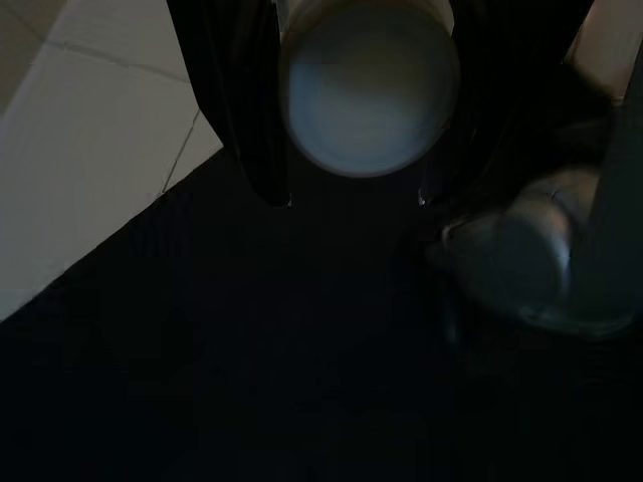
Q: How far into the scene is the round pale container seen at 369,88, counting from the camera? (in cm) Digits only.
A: 8.3
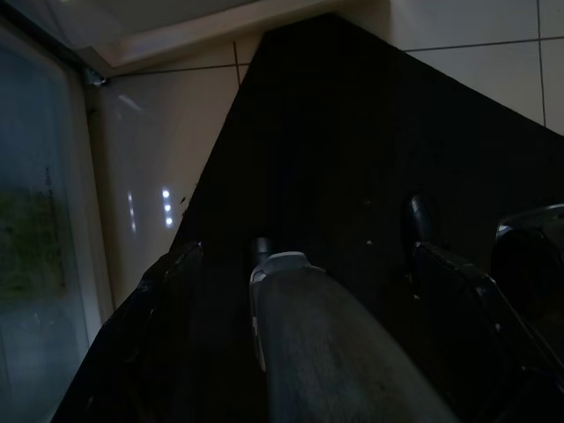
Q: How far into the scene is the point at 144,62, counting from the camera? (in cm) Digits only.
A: 56.3
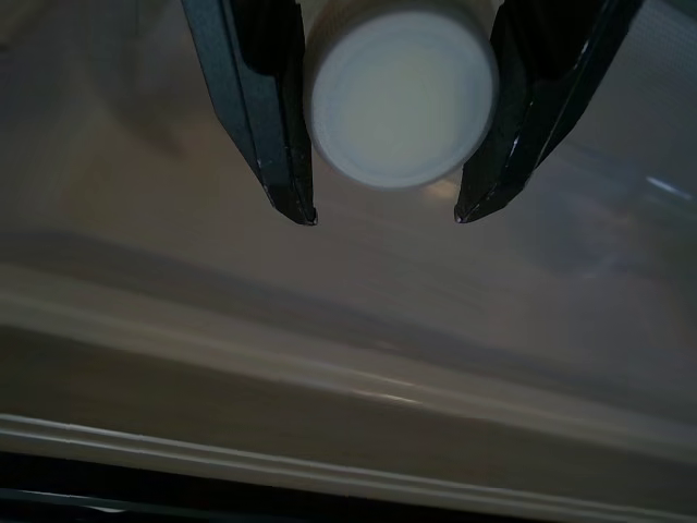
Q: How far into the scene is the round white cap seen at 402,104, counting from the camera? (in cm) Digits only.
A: 7.5
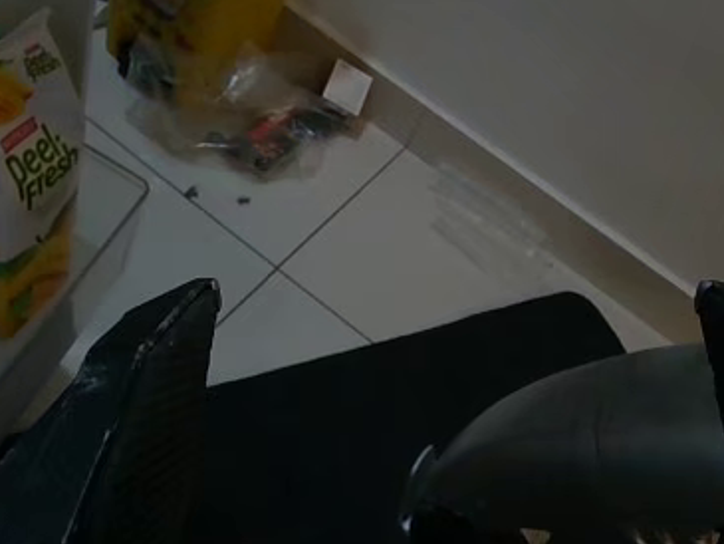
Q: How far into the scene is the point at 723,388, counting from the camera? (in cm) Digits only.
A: 10.5
